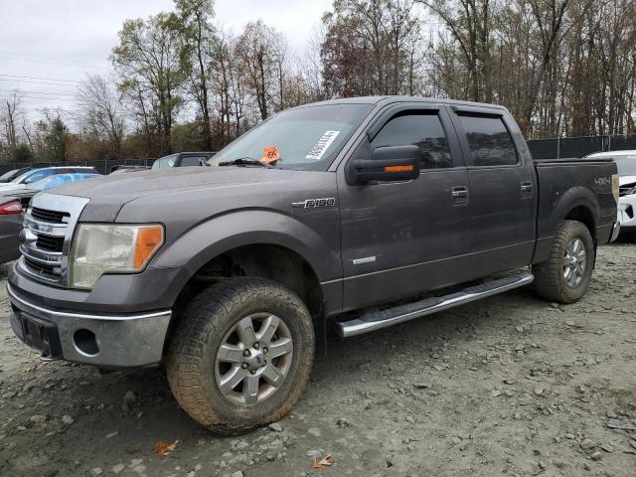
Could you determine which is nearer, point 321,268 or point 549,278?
point 321,268

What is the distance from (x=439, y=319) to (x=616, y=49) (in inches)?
1164

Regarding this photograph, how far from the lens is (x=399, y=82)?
25.2 m

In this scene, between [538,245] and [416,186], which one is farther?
[538,245]

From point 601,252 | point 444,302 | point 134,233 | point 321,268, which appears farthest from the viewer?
point 601,252

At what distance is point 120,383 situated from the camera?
3586 mm

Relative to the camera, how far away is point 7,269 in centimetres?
773

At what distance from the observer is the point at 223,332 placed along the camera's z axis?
2.65m

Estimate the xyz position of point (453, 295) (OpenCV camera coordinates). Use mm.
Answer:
(1042, 439, 3943)

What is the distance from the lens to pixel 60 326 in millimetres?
2488

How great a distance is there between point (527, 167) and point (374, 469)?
311 centimetres

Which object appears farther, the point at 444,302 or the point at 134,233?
the point at 444,302

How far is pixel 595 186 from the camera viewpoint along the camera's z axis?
207 inches

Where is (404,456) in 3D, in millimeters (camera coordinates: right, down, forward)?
(448, 1123, 2643)

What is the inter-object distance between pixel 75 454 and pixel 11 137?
7453 cm

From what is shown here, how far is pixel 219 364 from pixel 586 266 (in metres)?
4.19

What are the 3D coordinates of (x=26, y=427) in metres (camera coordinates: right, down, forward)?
(-1.72, 1.11, 3.02)

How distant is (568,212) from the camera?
16.5ft

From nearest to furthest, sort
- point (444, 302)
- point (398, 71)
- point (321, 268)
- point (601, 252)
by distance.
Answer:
point (321, 268)
point (444, 302)
point (601, 252)
point (398, 71)

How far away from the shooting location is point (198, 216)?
103 inches

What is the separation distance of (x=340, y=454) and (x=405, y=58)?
27497 mm

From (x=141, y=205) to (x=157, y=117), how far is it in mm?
46915

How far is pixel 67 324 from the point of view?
2.47 m
